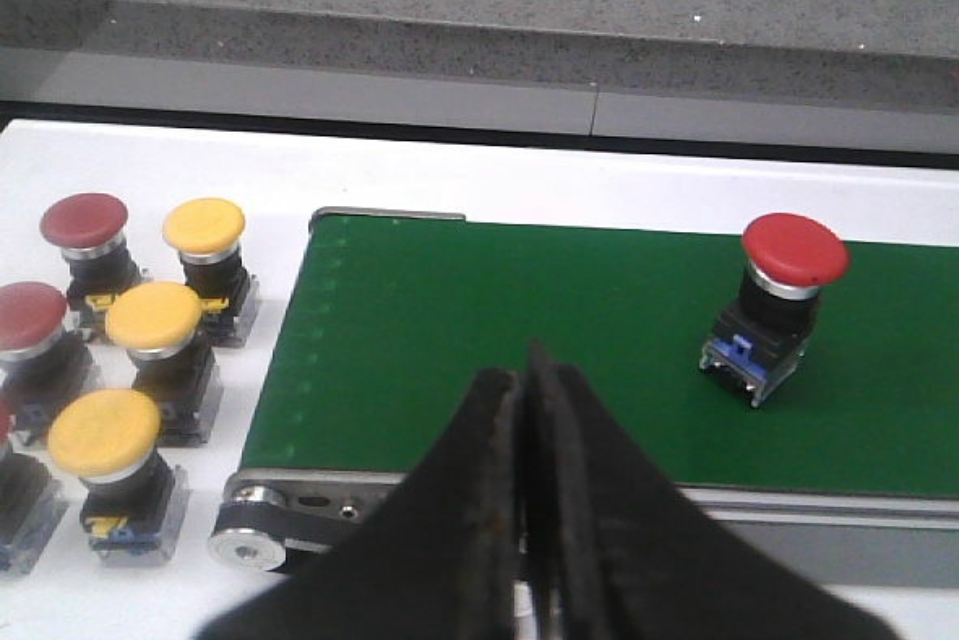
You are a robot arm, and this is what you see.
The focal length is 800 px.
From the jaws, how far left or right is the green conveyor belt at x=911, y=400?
Just about 0.171 metres to the right.
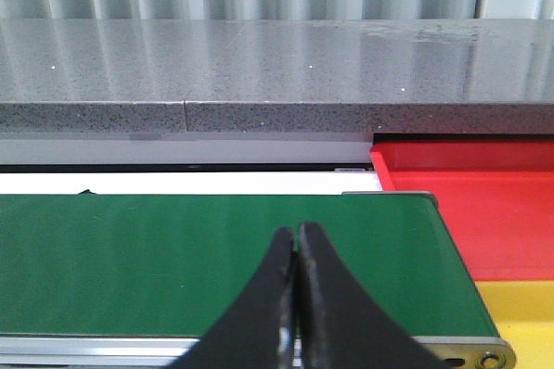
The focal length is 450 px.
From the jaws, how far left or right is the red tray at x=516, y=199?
Just about 0.237 metres to the right.
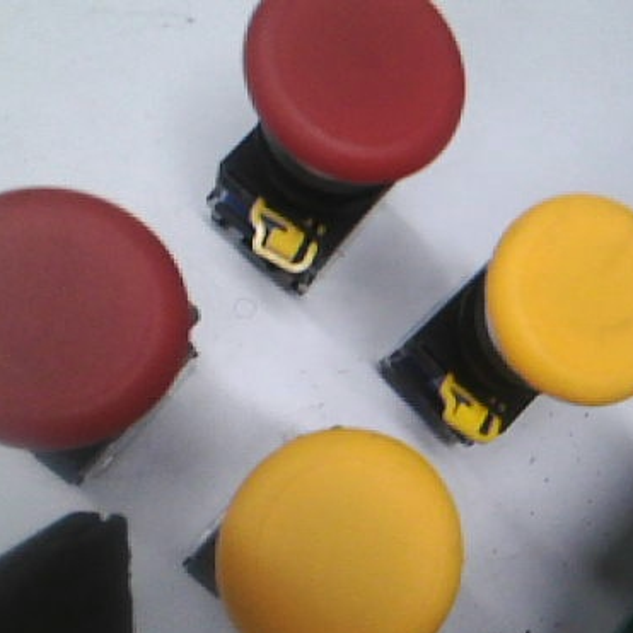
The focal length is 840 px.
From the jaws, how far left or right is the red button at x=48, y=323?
Just about 0.055 metres to the left.
